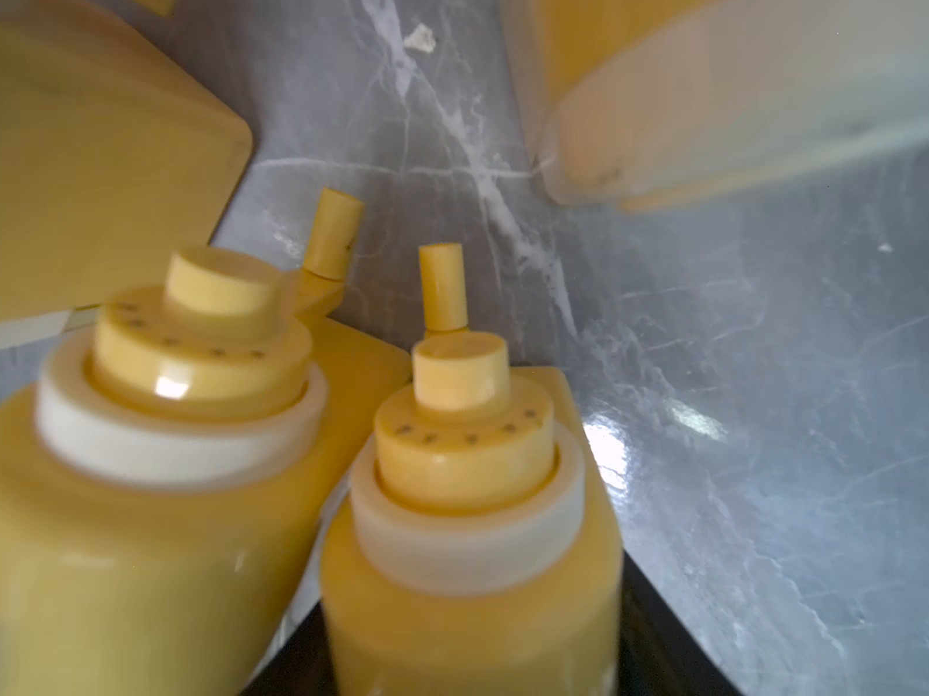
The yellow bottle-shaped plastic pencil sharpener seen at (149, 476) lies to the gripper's left.
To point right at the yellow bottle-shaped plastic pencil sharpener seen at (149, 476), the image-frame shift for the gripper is up.
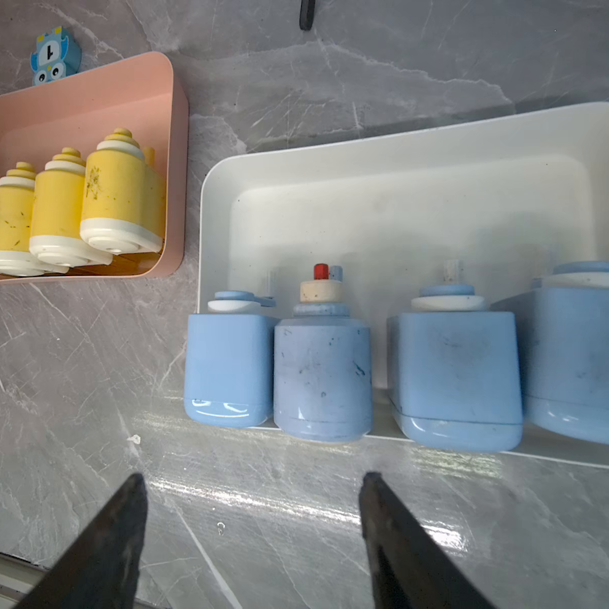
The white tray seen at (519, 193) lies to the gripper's right.
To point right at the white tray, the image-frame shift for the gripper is up.
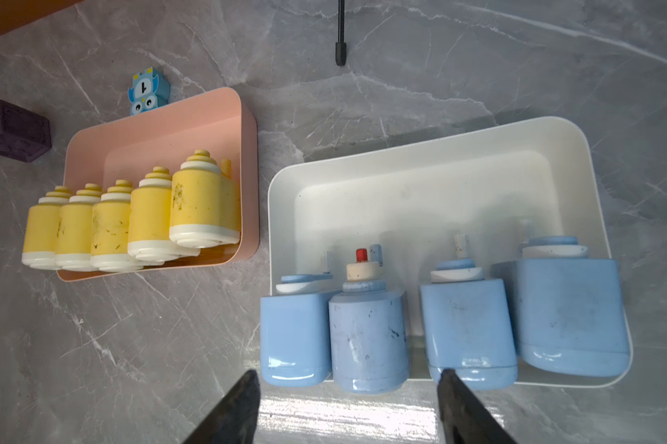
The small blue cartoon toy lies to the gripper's left.
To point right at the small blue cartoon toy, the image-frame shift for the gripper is up.
